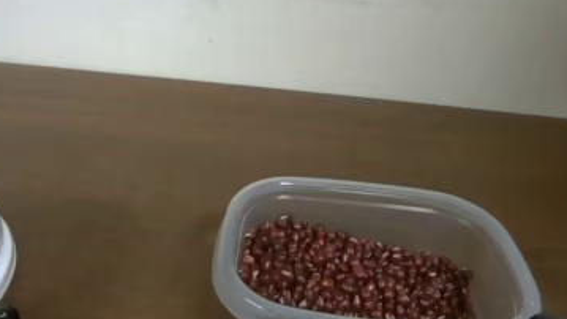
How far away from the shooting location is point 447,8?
574 mm

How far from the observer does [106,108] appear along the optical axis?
540 mm

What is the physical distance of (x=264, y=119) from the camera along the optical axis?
55.4 centimetres

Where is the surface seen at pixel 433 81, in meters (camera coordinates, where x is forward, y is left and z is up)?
(0.618, -0.181, 0.094)

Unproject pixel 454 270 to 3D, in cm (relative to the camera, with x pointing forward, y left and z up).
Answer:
(31.3, -10.4, -6.8)

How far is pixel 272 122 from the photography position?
1.799ft

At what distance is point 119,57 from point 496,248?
0.485m

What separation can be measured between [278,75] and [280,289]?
15.28 inches

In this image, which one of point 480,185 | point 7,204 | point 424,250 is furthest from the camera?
point 480,185

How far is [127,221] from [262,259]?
0.148m

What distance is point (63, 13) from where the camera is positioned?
0.586 metres

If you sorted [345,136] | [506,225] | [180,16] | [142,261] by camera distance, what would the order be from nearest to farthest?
[142,261]
[506,225]
[345,136]
[180,16]

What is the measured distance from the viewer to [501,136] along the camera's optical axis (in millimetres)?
572

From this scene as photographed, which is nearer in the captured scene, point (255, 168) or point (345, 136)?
point (255, 168)

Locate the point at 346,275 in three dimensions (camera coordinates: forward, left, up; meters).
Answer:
(0.294, -0.036, -0.066)

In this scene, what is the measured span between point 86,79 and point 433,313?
18.65 inches

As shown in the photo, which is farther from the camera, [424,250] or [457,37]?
[457,37]

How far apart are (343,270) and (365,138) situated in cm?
26.5

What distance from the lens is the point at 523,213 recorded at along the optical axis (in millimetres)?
446

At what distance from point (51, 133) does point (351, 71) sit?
0.339 m

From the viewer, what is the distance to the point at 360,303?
27.8 cm

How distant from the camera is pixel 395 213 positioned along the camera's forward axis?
31.9cm

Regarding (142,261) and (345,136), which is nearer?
(142,261)
